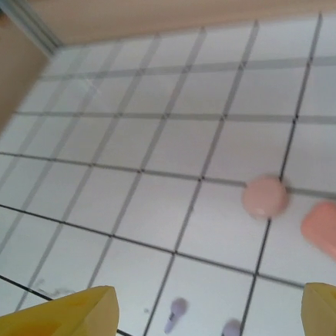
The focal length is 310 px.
To be level with the oblong case at (x=334, y=229), the gripper must still advance 17.0 centimetres.
Laterally, the oblong case at (x=334, y=229) lies away from the gripper tips by 12.1 centimetres to the right.
